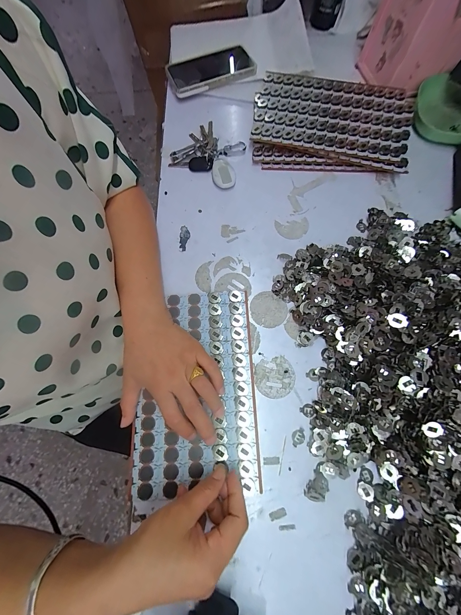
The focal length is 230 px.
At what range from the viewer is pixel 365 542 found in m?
0.26

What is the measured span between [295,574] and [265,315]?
29.5 cm

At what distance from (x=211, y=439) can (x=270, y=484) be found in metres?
0.09

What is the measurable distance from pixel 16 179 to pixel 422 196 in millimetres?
531

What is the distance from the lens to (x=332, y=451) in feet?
0.92

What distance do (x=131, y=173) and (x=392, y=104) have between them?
0.45 meters

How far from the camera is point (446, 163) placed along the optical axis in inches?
15.14

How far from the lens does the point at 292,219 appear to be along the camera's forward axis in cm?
37.8

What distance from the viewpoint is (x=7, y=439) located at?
3.213ft

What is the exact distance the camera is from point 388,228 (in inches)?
14.20

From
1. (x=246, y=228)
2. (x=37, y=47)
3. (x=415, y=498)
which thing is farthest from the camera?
(x=246, y=228)

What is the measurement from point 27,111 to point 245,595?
0.49m

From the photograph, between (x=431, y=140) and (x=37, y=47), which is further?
(x=431, y=140)

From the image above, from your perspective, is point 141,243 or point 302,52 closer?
point 141,243

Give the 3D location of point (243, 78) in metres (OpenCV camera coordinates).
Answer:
(0.025, -0.449, 0.454)

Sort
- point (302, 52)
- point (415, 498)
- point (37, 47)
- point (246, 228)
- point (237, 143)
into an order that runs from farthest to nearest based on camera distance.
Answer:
point (302, 52), point (237, 143), point (246, 228), point (415, 498), point (37, 47)

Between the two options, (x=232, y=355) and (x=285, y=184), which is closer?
(x=232, y=355)

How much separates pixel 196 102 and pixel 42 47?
13.48 inches

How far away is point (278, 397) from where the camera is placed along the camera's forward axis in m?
0.30

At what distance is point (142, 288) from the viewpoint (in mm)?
287

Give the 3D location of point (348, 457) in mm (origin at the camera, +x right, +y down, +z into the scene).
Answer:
(140, 179, 275)

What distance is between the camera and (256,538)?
262mm

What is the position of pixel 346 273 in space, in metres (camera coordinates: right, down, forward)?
(0.160, -0.047, 0.319)
